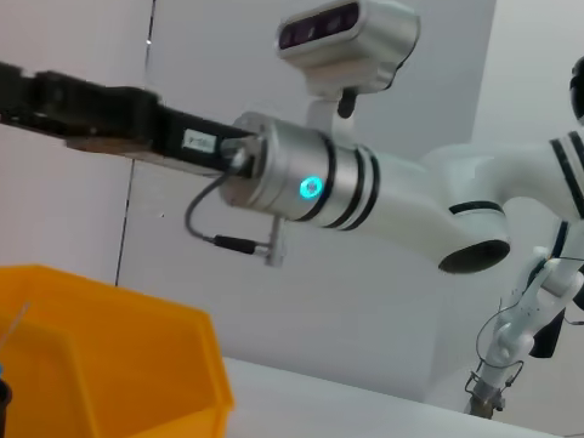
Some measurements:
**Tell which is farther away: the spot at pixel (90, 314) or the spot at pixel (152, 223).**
spot at pixel (152, 223)

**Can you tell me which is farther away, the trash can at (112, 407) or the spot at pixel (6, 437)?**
trash can at (112, 407)

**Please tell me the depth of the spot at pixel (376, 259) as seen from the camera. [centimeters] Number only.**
84.0

